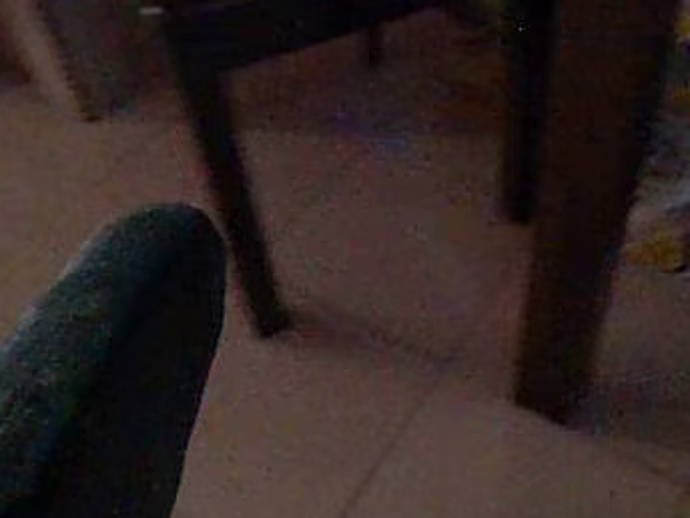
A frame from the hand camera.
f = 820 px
Operator: Is the distance from the camera to the surface at (271, 308) smaller than the distance from the camera to the surface at (97, 480)?
Robot: nope
Operator: Tell me whether the surface at (588, 147) is closer to the camera than the surface at (586, 23).
Robot: nope
Operator: which one is more distant the surface at (181, 229) or the surface at (664, 191)
Use a full sentence.
Robot: Of the surface at (181, 229) and the surface at (664, 191), the more remote from the camera is the surface at (664, 191).
Operator: depth of the surface at (89, 113)
[centimeters] Use a full sentence.
Robot: The camera depth at the surface at (89, 113) is 124.6 cm.
Operator: For the log: distance between the surface at (89, 113) and the surface at (271, 308)? [centimeters] Reply in plain English.
Robot: Straight-line distance, the surface at (89, 113) to the surface at (271, 308): 51.4 cm.
Operator: How far is the surface at (181, 229) from the surface at (588, 147)? [centimeters] Use a full sentence.
Robot: Between the surface at (181, 229) and the surface at (588, 147), the distance is 48.8 cm.
